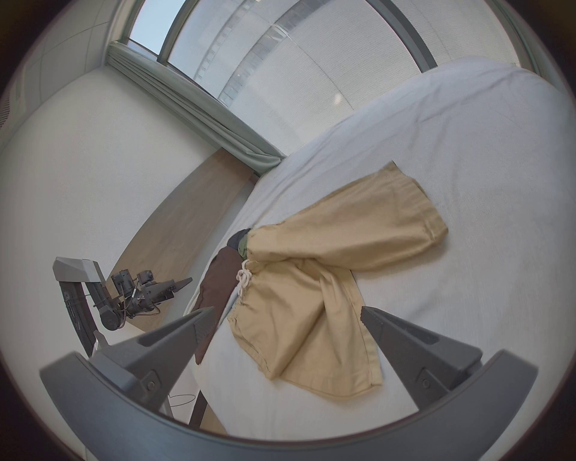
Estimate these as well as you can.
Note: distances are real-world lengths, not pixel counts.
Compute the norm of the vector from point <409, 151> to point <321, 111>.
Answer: ~964 millimetres
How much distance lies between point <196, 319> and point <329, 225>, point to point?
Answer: ~278 millimetres
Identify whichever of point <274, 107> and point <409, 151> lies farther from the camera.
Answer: point <274, 107>
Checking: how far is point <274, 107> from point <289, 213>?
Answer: ~1026 millimetres
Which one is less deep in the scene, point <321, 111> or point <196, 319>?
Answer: point <196, 319>
